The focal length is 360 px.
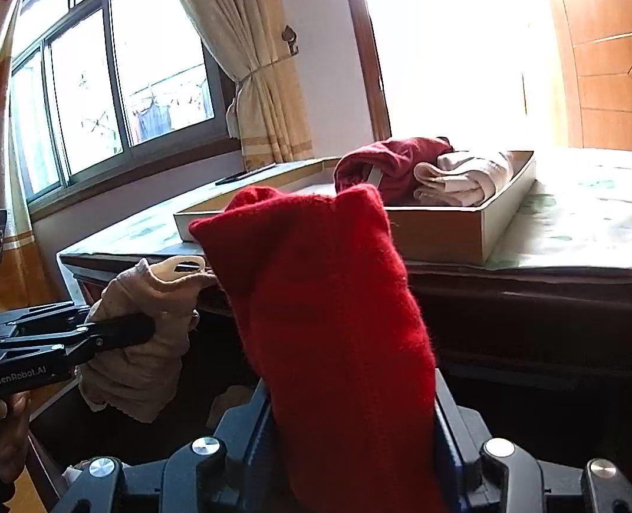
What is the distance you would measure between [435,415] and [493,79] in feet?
9.994

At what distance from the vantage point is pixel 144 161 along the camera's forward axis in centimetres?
146.2

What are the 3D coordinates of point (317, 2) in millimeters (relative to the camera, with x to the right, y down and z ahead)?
(-20, -954, 1107)

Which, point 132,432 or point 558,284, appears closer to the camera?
point 558,284

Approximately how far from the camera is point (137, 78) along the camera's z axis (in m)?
1.421

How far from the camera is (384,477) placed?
8.4 cm

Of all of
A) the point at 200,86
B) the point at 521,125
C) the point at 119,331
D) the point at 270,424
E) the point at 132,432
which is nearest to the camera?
the point at 270,424

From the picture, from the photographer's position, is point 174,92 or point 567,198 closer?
point 567,198

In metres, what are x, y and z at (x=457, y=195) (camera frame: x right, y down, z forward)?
(0.107, -0.048, 0.258)

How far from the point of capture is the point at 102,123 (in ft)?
5.049

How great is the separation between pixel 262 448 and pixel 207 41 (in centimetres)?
142.3

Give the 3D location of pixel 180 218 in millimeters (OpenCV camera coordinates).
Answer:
(-134, -39, 337)

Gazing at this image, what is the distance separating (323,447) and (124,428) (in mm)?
338

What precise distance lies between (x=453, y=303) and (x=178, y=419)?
0.313m

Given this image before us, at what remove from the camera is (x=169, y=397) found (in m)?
0.241

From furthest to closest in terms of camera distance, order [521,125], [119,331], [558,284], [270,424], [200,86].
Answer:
[521,125] → [200,86] → [119,331] → [558,284] → [270,424]

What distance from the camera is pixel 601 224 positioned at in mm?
185

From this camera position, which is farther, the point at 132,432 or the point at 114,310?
the point at 132,432

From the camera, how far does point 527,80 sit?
90.04 inches

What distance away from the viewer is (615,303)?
11.9cm

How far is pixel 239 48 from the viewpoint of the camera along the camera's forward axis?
114.3 cm

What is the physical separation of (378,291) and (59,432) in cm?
34.8

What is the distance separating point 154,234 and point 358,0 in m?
1.180
